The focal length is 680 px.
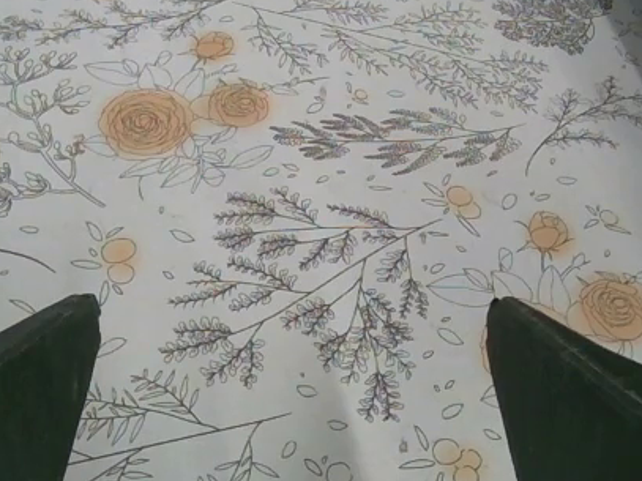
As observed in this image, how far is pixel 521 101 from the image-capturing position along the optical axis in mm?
318

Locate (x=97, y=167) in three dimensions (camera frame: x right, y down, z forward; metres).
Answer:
(-0.091, -0.029, 0.271)

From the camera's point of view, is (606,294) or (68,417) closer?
(68,417)

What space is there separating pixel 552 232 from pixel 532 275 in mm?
24

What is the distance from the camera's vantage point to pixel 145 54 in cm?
30.9

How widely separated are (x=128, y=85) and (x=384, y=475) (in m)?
0.20

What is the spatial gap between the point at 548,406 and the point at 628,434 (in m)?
0.03

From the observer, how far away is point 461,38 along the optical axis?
33.8cm

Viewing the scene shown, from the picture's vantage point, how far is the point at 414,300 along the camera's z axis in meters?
0.25

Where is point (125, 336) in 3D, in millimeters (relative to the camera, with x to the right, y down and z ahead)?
(-68, 33, 234)

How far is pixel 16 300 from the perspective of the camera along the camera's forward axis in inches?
9.31

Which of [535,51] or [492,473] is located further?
[535,51]

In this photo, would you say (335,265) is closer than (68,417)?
No

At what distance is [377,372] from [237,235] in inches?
2.93

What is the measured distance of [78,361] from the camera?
13.5cm

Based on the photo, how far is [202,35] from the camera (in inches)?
12.58

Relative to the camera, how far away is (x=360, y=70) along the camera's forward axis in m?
0.32

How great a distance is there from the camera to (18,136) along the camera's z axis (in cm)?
27.6

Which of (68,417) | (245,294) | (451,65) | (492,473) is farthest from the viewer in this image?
(451,65)

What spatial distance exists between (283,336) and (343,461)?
1.86 inches

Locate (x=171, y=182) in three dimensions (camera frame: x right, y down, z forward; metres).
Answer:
(-0.061, -0.024, 0.272)

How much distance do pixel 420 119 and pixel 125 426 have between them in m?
0.18

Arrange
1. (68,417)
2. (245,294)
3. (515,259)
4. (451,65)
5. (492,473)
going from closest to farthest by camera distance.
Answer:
(68,417)
(492,473)
(245,294)
(515,259)
(451,65)
